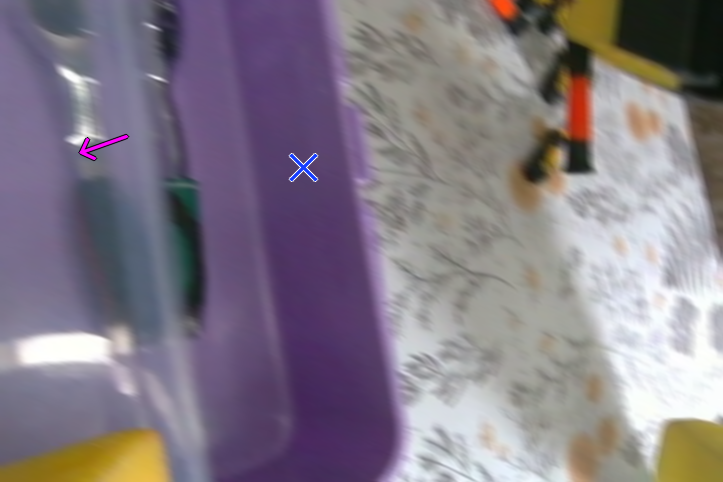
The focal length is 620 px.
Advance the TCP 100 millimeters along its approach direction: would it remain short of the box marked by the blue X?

Yes

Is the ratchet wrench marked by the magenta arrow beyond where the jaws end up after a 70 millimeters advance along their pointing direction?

Yes

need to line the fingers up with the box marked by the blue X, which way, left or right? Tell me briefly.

For the box marked by the blue X, it's left.

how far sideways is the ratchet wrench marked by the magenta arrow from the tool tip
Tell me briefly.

From here, 126 millimeters to the left.

